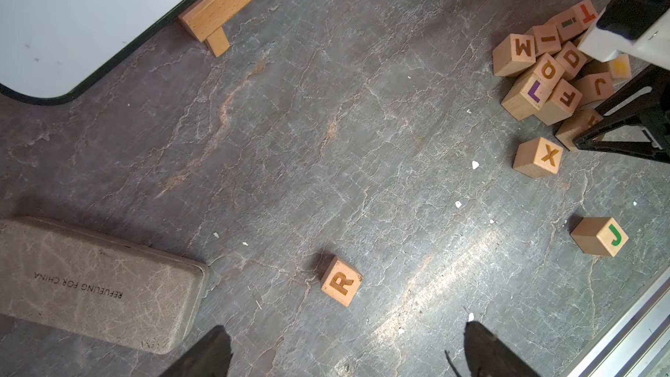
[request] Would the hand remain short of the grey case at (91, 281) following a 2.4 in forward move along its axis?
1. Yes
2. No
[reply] 1.
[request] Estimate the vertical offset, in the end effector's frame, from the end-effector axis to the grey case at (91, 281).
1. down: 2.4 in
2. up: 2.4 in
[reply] 1.
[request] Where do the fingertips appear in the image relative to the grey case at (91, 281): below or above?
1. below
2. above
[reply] 1.
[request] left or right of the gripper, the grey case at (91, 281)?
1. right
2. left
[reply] 2.
